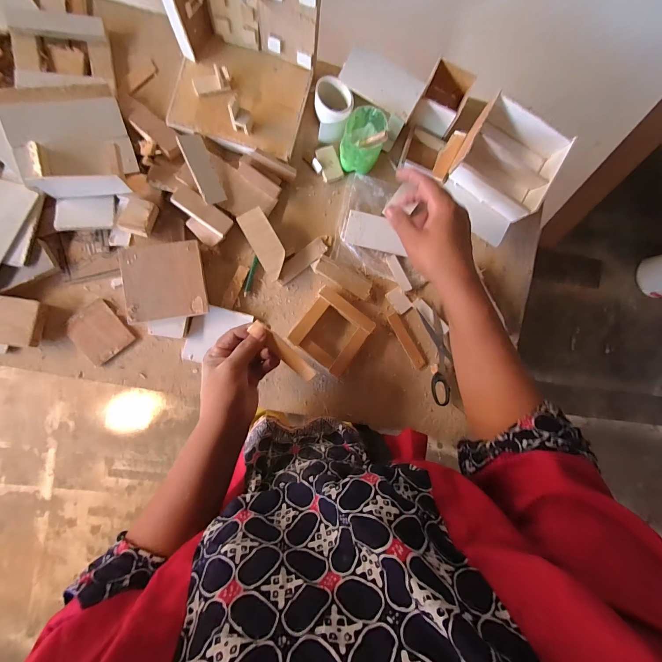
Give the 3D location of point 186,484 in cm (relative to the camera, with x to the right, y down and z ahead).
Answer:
(-15.1, 16.1, 33.1)

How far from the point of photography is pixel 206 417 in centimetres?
34.3

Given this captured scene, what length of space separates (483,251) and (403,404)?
0.283 m

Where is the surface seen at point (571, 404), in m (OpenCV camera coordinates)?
(1.249, 0.382, 1.645)

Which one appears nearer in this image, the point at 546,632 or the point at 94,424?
the point at 546,632

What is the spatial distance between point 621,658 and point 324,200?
0.516m

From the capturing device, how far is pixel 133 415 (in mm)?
1250

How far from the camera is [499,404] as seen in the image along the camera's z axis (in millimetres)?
343

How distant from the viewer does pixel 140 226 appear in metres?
0.420

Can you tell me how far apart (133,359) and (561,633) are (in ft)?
1.649

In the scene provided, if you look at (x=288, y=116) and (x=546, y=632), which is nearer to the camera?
(x=546, y=632)

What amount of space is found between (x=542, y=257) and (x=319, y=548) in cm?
182.3

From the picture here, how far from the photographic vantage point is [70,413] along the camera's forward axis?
1231 mm

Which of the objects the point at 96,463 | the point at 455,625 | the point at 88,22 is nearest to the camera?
the point at 455,625

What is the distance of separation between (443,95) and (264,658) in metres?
0.683

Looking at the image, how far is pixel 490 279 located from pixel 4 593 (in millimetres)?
1945

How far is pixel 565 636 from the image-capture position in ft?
0.572

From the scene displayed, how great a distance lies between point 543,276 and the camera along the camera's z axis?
160.5cm

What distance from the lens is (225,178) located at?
1.480 feet

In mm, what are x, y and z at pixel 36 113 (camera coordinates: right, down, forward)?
(-370, -273, 399)

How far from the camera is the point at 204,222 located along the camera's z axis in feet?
1.438

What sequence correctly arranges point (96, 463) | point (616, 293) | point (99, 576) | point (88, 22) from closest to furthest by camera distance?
1. point (99, 576)
2. point (88, 22)
3. point (96, 463)
4. point (616, 293)

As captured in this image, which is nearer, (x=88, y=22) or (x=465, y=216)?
(x=465, y=216)
